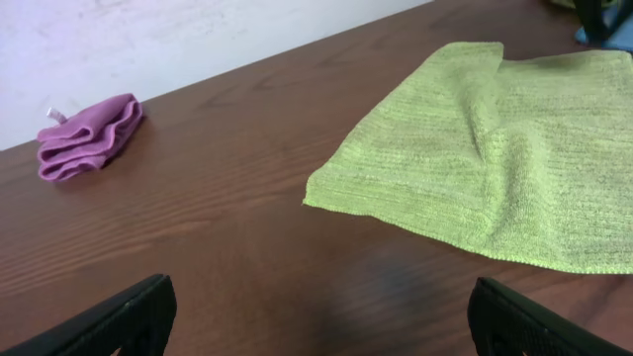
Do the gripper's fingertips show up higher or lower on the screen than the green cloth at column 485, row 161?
Lower.
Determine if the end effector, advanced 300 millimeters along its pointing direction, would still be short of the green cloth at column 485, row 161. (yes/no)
No.
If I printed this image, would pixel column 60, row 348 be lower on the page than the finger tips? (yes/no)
Yes.
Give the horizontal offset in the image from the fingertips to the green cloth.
Right by 156 millimeters.
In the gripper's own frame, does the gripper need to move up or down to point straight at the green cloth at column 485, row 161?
Down.
